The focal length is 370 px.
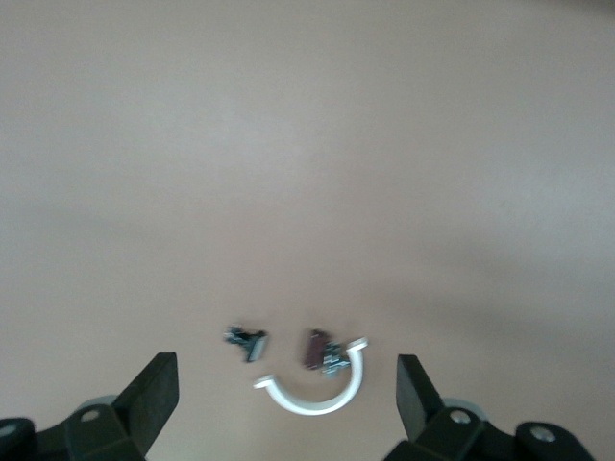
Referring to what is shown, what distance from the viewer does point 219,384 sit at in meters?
0.66

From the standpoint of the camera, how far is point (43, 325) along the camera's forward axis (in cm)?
68.9

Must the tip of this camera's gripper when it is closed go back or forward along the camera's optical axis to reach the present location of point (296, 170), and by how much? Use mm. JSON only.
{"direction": "forward", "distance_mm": 436}

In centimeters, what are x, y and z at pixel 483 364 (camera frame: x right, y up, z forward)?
(28.4, -21.3, 60.6)

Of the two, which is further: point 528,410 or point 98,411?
point 528,410

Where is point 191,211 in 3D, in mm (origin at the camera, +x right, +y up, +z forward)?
(-201, 39, 629)

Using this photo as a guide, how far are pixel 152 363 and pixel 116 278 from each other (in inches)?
23.46

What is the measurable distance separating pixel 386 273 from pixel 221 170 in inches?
12.55

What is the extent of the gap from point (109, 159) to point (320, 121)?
36.8cm

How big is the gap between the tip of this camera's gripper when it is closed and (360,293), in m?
0.46

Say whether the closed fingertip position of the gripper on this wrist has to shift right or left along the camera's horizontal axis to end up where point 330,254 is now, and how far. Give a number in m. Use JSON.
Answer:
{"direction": "right", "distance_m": 0.042}

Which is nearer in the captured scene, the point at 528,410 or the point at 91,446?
the point at 91,446

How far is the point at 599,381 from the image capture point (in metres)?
0.59

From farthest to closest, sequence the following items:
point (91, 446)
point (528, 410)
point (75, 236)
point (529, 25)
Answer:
point (75, 236), point (528, 410), point (529, 25), point (91, 446)

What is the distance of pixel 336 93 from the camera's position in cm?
57.8

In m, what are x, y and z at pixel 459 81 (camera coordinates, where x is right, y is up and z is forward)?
(0.224, 0.231, 0.555)

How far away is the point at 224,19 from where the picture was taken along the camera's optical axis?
22.94 inches

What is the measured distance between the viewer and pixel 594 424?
59.9 centimetres

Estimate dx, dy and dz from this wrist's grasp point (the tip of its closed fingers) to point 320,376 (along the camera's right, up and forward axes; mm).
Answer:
(27, -183, 476)

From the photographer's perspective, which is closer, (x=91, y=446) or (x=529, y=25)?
(x=91, y=446)

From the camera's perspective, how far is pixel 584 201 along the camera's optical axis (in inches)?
21.93

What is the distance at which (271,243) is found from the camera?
620 mm

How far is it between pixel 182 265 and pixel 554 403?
661 mm

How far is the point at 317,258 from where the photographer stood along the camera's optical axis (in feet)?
2.02

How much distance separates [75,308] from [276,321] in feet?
1.23

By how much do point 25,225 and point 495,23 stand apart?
848 millimetres

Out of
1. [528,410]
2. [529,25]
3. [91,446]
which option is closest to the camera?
[91,446]
